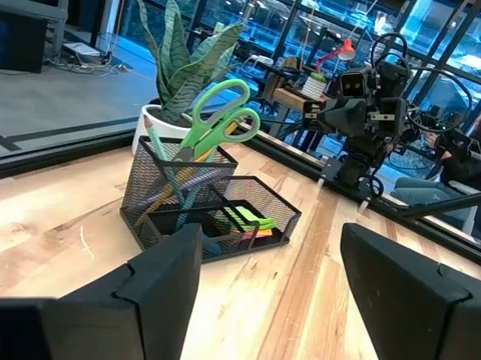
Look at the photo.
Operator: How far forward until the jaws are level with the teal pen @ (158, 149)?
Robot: ~25.0 cm
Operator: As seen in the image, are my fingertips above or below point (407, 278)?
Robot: above
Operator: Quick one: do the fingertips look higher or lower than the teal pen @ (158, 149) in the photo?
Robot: lower
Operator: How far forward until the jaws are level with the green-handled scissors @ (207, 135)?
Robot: ~28.4 cm
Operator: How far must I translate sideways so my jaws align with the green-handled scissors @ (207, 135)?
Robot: left 5.5 cm
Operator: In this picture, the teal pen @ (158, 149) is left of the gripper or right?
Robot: left
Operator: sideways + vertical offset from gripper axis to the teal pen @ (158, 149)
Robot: left 10.5 cm and down 3.1 cm
